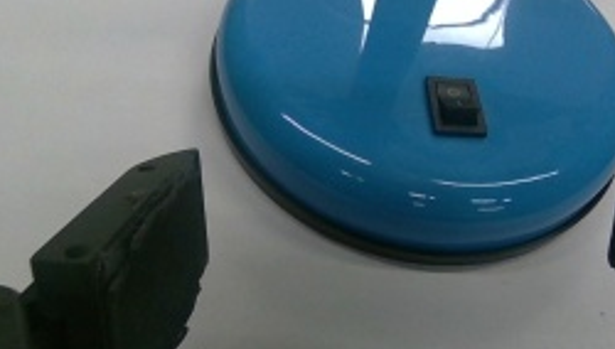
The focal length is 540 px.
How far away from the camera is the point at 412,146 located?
0.143 meters

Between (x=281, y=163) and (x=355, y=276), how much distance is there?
3.7 cm

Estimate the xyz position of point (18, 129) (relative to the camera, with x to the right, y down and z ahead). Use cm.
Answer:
(-8.6, -1.4, 16.7)

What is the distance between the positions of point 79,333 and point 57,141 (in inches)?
4.40

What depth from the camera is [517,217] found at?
0.141 m

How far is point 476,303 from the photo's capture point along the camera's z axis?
0.143m

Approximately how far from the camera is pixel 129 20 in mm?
196

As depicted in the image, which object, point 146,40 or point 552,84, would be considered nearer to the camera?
point 552,84

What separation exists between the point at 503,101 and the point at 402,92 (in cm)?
3.0

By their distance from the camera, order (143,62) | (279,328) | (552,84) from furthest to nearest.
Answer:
(143,62)
(552,84)
(279,328)

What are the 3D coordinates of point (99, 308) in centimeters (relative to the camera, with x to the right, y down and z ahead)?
(-2.5, 1.6, 6.6)

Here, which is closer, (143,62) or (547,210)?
(547,210)

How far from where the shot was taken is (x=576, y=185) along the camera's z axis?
145 mm

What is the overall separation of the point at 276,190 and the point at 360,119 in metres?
0.031

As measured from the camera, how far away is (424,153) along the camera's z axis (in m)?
0.142

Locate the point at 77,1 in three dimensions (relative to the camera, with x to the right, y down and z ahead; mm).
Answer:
(-83, -63, 201)

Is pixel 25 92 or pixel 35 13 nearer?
pixel 25 92

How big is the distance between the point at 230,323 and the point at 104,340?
72mm

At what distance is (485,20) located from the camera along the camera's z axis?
172mm

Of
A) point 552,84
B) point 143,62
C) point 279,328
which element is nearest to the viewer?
point 279,328

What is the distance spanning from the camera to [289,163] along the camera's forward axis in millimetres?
147

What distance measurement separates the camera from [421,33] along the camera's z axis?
0.166m

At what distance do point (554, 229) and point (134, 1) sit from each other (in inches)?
6.55
